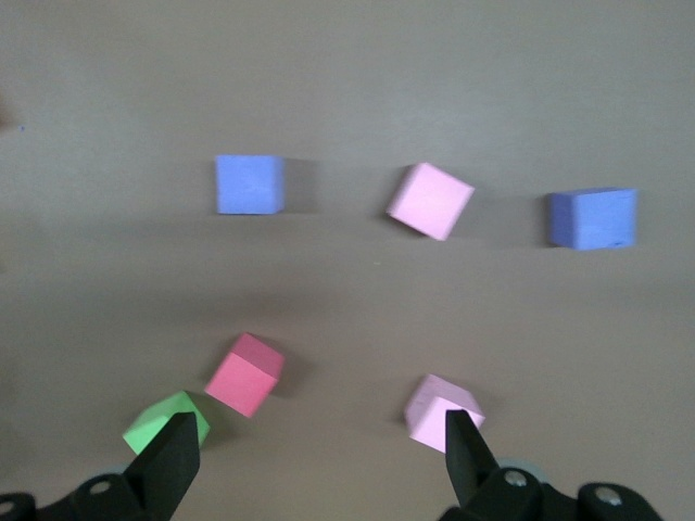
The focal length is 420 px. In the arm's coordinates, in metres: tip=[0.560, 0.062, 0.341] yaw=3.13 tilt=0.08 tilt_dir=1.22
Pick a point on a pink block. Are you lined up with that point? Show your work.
Pink block: at (430, 201)
Spot straight below the gripper: (345, 256)
Error right in the picture ≈ 0.089 m
Error up in the picture ≈ 0.067 m
Picture right, in the arm's axes = (cos(yaw), sin(yaw)) = (cos(3.13), sin(3.13)) = (-1.000, 0.012)
Picture up, in the arm's axes = (-sin(yaw), cos(yaw)) = (-0.012, -1.000)
Move = error right × picture right + error up × picture up = 0.089 × (-1.000, 0.012) + 0.067 × (-0.012, -1.000) = (-0.090, -0.066) m
Target = tip + move = (0.560, 0.062) + (-0.090, -0.066) = (0.470, -0.004) m
Distance to move = √((-0.090)² + (-0.066)²) = 0.112 m
Lined up (within 0.02 m)? 0.112 ≥ 0.02, so no
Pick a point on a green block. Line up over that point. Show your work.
Green block: at (153, 418)
Spot straight below the gripper: (345, 256)
Error right in the picture ≈ -0.230 m
Error up in the picture ≈ -0.184 m
Picture right, in the arm's axes = (cos(yaw), sin(yaw)) = (cos(3.13), sin(3.13)) = (-1.000, 0.012)
Picture up, in the arm's axes = (-sin(yaw), cos(yaw)) = (-0.012, -1.000)
Move = error right × picture right + error up × picture up = -0.230 × (-1.000, 0.012) + (-0.184) × (-0.012, -1.000) = (0.232, 0.181) m
Target = tip + move = (0.560, 0.062) + (0.232, 0.181) = (0.792, 0.243) m
Distance to move = √(0.232² + 0.181²) = 0.294 m
Already lined up (within 0.02 m)? 0.294 ≥ 0.02, so no
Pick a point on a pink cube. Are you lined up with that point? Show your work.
Pink cube: at (247, 375)
Spot straight below the gripper: (345, 256)
Error right in the picture ≈ -0.111 m
Error up in the picture ≈ -0.123 m
Picture right, in the arm's axes = (cos(yaw), sin(yaw)) = (cos(3.13), sin(3.13)) = (-1.000, 0.012)
Picture up, in the arm's axes = (-sin(yaw), cos(yaw)) = (-0.012, -1.000)
Move = error right × picture right + error up × picture up = -0.111 × (-1.000, 0.012) + (-0.123) × (-0.012, -1.000) = (0.112, 0.122) m
Target = tip + move = (0.560, 0.062) + (0.112, 0.122) = (0.672, 0.184) m
Distance to move = √(0.112² + 0.122²) = 0.166 m
Lined up (within 0.02 m)? 0.166 ≥ 0.02, so no
